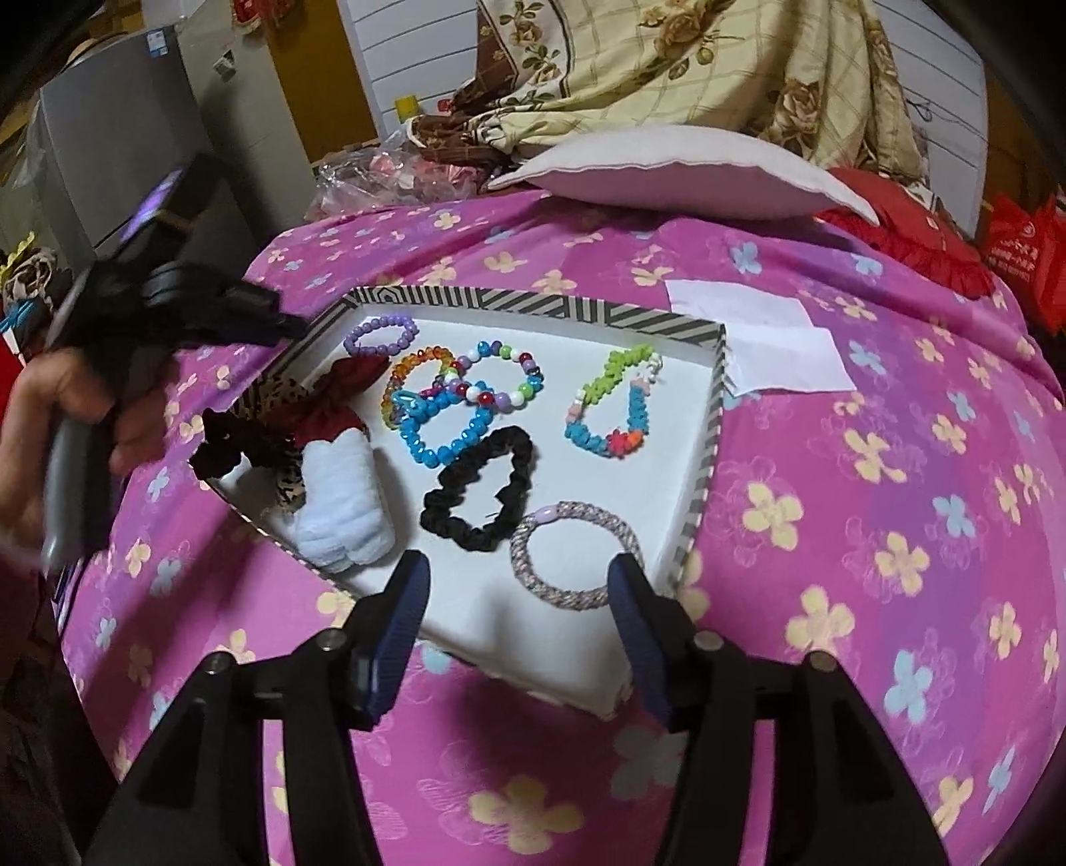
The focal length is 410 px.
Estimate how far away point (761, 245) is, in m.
0.311
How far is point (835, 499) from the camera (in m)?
0.175
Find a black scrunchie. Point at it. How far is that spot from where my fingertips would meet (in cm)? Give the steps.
Where the fingertips would meet: at (518, 567), depth ≈ 12.9 cm
Black scrunchie: at (453, 479), depth ≈ 21.6 cm
Ahead = object depth - fingertip depth = 21.6 - 12.9 = 8.7 cm
Right of the fingertips ≈ -3.4 cm
Down from the fingertips ≈ -2.4 cm
Straight-line distance = √(ahead² + right² + down²) = √(8.7² + (-3.4)² + (-2.4)²) = 9.6 cm
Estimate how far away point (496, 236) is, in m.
0.457
